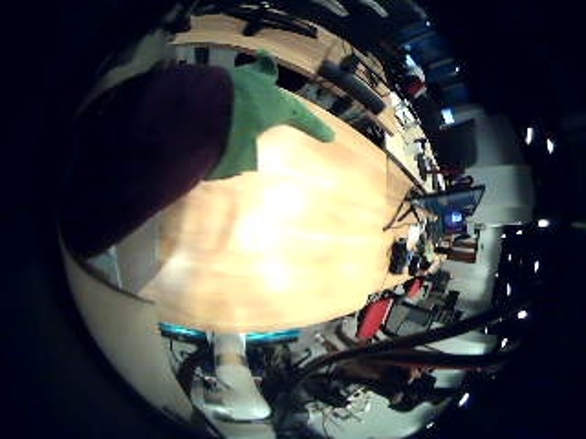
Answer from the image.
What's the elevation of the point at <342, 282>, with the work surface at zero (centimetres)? It's 0.0 cm up.
